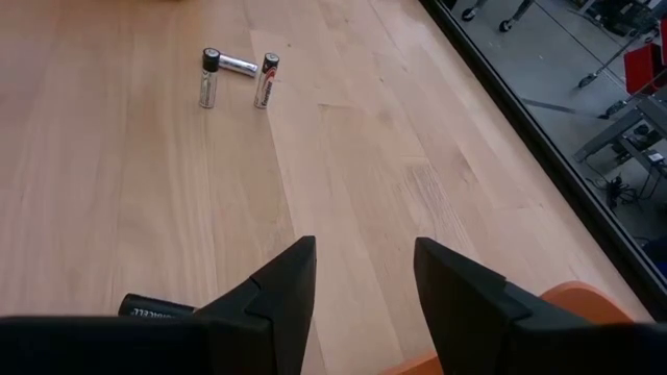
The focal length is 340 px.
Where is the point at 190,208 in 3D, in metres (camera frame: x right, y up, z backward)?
(-0.080, -0.011, -0.184)

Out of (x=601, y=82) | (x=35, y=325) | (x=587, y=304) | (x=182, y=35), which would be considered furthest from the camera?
(x=601, y=82)

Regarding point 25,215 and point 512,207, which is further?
point 512,207

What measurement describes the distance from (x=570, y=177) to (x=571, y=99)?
287.6cm

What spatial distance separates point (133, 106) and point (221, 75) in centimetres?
7.0

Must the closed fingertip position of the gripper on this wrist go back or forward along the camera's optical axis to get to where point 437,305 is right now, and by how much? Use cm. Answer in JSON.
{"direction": "back", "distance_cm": 2.2}

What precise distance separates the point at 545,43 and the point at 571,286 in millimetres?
3880

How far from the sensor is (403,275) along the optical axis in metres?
0.207

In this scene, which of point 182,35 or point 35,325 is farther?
point 182,35

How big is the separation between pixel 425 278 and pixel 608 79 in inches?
162.36

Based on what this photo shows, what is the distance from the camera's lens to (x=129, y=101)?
21.2 cm

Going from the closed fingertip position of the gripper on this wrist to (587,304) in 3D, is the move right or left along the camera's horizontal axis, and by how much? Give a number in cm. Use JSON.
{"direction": "right", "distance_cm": 10.3}

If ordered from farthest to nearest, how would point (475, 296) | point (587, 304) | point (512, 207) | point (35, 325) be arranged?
point (512, 207), point (587, 304), point (475, 296), point (35, 325)

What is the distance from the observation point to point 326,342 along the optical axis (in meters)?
0.167

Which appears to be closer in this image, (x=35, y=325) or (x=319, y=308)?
(x=35, y=325)

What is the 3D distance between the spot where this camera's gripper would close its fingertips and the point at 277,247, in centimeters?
9.2

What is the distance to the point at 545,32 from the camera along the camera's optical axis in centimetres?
340.6

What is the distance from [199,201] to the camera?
18.8 cm

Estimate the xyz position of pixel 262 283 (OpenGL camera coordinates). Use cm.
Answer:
(-1.6, -2.0, -7.1)

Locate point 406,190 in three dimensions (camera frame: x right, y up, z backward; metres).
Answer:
(0.053, -0.001, -0.254)

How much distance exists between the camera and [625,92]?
284.9 centimetres

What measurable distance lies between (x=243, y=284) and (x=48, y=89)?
8.27 inches

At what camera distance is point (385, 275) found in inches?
7.97

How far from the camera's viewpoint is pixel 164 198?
0.181 meters

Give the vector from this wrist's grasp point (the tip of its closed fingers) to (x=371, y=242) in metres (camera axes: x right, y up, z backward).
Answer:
(0.012, -0.015, -0.105)

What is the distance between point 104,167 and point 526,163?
0.359 metres

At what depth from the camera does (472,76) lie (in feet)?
1.383
